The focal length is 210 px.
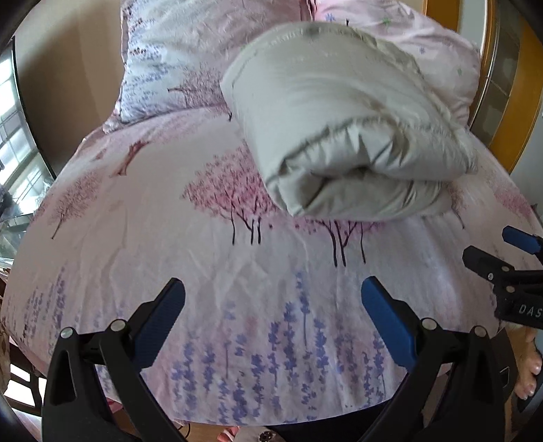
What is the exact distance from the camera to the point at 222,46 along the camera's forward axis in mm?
304

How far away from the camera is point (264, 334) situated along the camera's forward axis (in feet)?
0.437

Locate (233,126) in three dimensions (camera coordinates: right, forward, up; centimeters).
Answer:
(-6.2, 32.4, 15.5)

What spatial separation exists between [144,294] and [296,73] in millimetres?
210

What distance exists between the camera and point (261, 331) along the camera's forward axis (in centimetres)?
13.5

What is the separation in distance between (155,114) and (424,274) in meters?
0.532

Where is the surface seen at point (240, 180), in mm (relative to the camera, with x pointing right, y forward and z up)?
(-35, 234, 45)

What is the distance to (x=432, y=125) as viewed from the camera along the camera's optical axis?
0.375 ft

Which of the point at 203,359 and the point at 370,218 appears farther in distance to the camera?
the point at 370,218

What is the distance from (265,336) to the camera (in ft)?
0.434

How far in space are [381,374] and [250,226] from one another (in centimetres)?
16.7

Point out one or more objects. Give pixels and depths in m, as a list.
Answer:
- bed (141, 237): 0.183 m

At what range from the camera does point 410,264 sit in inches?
6.49

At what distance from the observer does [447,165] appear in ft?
0.410

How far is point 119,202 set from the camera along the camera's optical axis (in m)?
0.214

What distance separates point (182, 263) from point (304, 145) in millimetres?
134

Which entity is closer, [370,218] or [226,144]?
[370,218]
